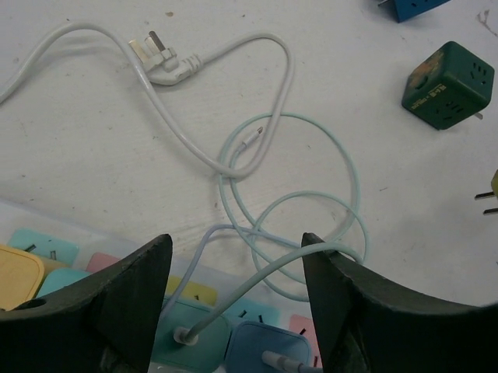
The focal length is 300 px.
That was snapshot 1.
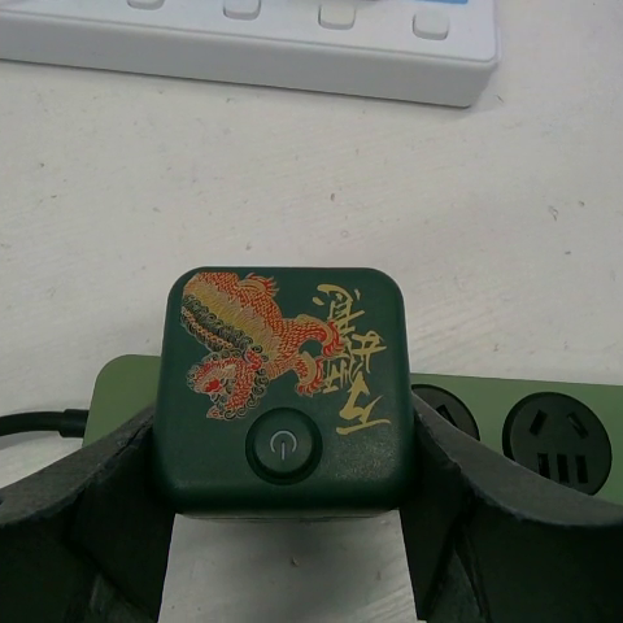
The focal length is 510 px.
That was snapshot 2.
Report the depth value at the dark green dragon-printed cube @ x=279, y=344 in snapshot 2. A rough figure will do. 11 centimetres
